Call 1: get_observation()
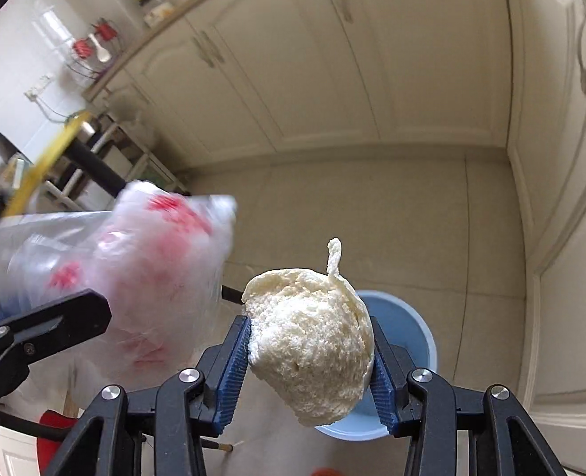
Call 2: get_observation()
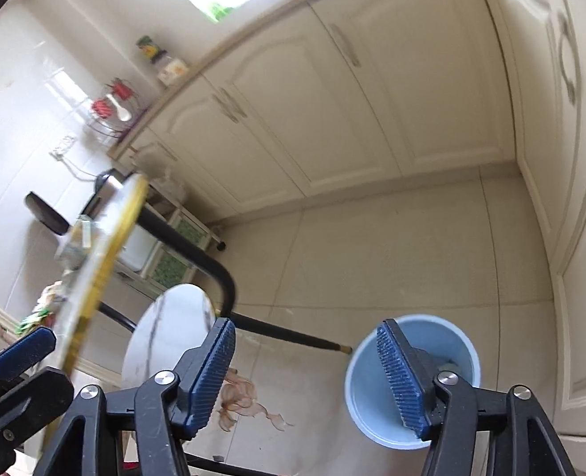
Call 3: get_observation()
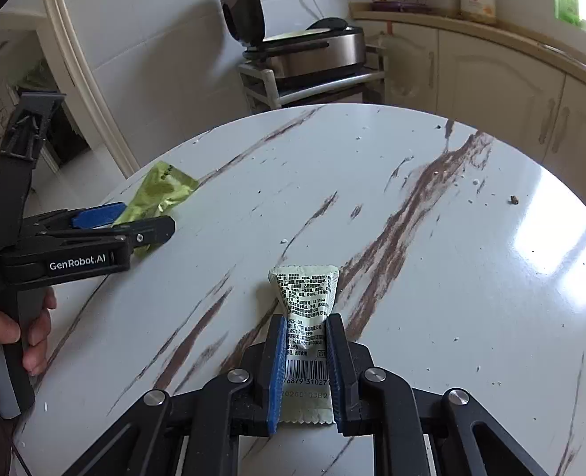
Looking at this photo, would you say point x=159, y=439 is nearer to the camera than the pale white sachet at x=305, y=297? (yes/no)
Yes
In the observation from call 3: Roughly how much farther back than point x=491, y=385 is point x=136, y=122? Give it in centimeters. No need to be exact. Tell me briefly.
The gap is 66 centimetres.
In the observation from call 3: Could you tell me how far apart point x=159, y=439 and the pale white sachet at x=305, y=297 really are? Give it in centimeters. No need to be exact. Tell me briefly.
Around 9 centimetres, point to point.
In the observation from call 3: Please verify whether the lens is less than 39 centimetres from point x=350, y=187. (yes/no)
Yes
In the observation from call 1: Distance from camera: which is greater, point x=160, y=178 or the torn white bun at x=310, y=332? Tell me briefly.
Point x=160, y=178 is the more distant one.
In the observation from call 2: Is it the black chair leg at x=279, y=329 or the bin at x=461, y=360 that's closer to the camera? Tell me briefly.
It looks like the bin is nearer.
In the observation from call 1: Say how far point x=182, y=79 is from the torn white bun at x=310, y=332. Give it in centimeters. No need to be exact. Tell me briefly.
Just about 99 centimetres.
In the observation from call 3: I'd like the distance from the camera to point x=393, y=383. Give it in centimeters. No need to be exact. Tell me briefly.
I'd estimate 7 centimetres.
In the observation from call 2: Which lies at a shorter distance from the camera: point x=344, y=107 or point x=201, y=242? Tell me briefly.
Point x=344, y=107 sits closer.
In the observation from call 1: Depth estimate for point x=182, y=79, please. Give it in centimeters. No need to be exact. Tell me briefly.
I'd say 78 centimetres.
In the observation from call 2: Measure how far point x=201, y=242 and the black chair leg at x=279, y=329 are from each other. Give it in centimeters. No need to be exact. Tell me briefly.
I'd say 91 centimetres.
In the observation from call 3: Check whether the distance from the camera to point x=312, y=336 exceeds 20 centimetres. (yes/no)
No
